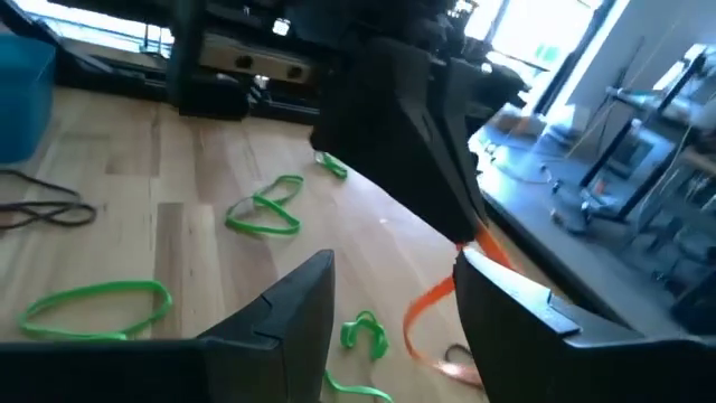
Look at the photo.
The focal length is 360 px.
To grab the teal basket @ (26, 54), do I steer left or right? left
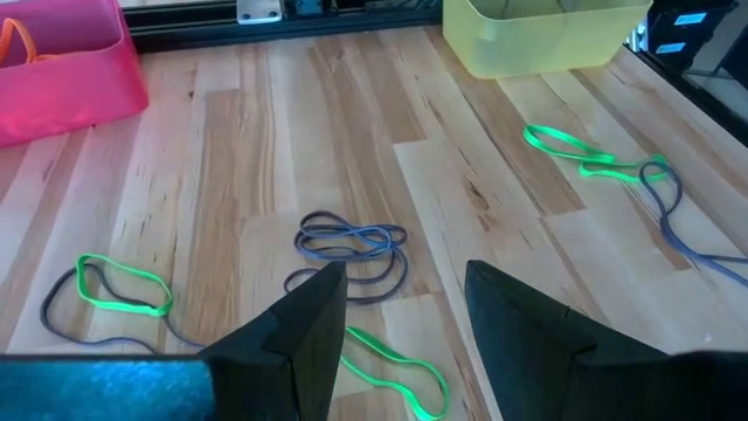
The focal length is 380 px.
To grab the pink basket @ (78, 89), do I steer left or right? left
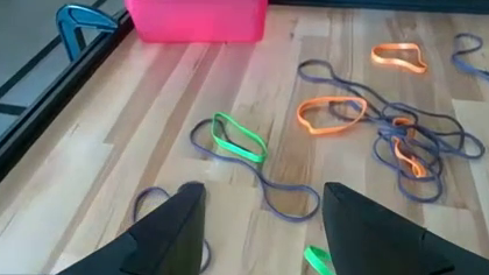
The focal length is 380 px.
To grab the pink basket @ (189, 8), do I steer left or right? left
